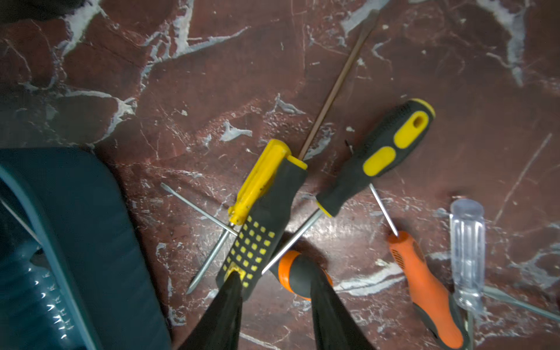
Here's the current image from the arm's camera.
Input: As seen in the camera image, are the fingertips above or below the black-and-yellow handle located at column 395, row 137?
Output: Below.
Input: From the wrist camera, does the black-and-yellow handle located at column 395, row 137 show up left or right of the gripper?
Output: Right.
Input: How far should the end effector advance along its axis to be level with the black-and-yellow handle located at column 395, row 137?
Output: 1.8 in.
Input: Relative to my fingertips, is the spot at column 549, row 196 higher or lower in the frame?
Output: Higher.
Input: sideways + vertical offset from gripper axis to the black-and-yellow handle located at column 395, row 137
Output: Right by 2.7 in and up by 2.1 in.
